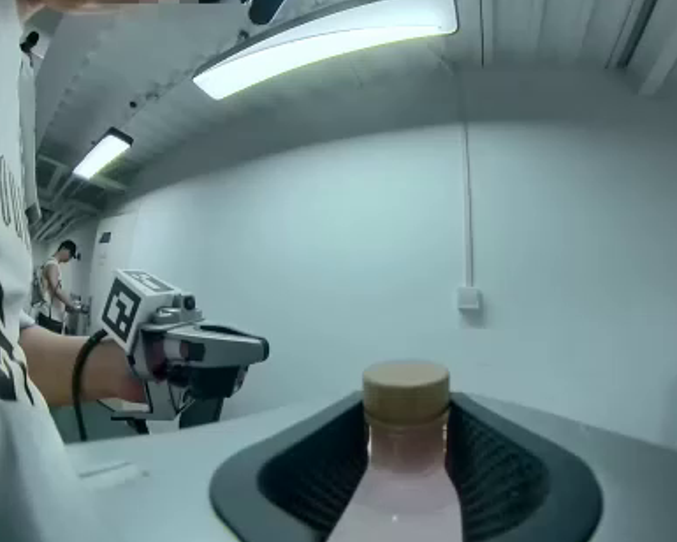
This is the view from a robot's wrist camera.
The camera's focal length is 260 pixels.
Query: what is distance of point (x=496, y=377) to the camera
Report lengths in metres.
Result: About 0.895 metres.
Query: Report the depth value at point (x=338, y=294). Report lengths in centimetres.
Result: About 129.8 centimetres.
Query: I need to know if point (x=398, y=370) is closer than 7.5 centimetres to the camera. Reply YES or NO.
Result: NO.
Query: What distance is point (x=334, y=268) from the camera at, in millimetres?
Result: About 1330 millimetres.
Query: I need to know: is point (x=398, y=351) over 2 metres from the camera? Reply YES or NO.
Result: NO.
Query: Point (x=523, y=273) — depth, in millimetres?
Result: About 905 millimetres.
